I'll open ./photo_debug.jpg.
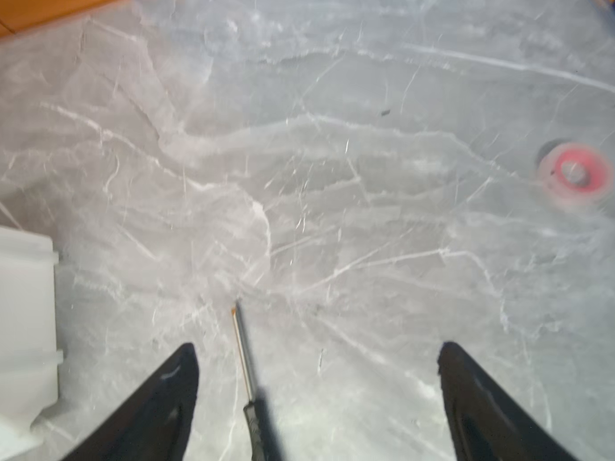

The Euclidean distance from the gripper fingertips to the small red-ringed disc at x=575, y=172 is 28.3 centimeters.
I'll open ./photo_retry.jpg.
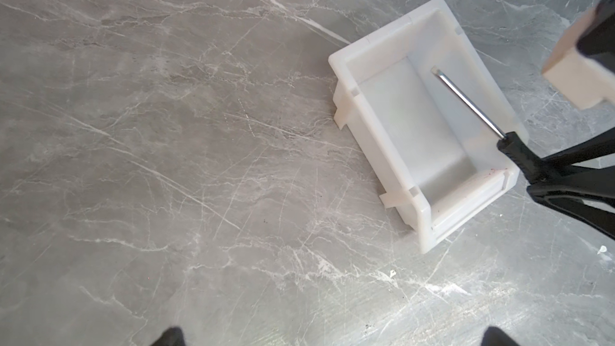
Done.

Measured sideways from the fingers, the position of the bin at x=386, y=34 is 4.0 centimeters to the right.
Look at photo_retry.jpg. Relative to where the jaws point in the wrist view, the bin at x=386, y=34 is 6.9 centimeters up.
